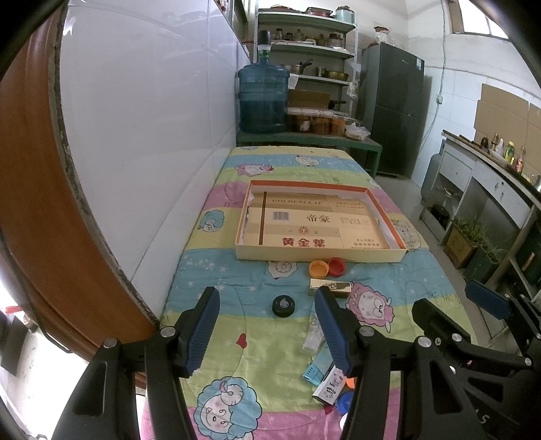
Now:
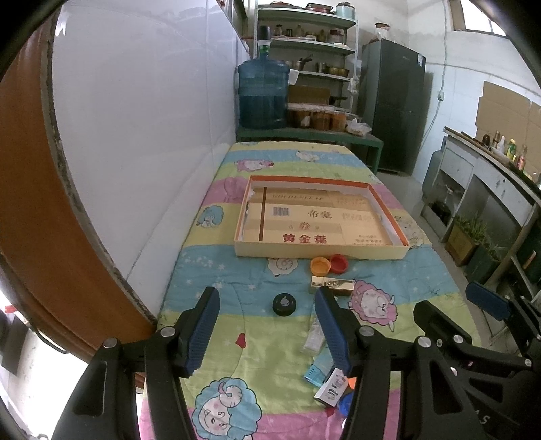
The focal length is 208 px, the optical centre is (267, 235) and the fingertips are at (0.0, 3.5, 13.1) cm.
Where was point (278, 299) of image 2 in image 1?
[278, 301]
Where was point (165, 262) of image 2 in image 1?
[167, 264]
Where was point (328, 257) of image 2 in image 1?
[326, 260]
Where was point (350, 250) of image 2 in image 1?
[348, 253]
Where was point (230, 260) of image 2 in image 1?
[231, 262]
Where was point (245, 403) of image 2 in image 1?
[246, 401]
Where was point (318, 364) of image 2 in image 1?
[317, 363]
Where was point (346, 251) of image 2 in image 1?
[344, 255]
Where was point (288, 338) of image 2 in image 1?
[288, 338]
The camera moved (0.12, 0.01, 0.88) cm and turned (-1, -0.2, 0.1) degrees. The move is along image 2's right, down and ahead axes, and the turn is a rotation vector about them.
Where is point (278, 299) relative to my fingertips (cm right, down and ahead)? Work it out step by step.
Match in image 1: (278, 301)
Lens distortion: small
With the camera's turn undone = (278, 301) rotated by (1, 0.2, -0.1) degrees = (279, 297)
Disparity in y = 297 - 299 = -2 px, too small to triangulate
Estimated depth ≈ 25.7 cm
Right of the camera ≈ 1.4 cm
Down from the camera ≈ 8.1 cm
Offset = (right, down, depth) - fingertips = (1.4, 8.1, 25.7) - (0.0, 3.5, 13.1) = (1.4, 4.6, 12.6) cm
Between the fingers? no
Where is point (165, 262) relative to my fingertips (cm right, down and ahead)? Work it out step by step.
Match in image 1: (167, 264)
Lens distortion: small
With the camera's turn undone = (167, 264) rotated by (1, 0.2, -0.1) degrees = (168, 260)
Disparity in x = 168 - 165 = 3 px, too small to triangulate
Estimated depth ≈ 28.1 cm
Right of the camera ≈ -15.2 cm
Down from the camera ≈ 3.9 cm
Offset = (right, down, depth) - fingertips = (-15.2, 3.9, 28.1) - (0.0, 3.5, 13.1) = (-15.2, 0.4, 15.0) cm
Between the fingers? no
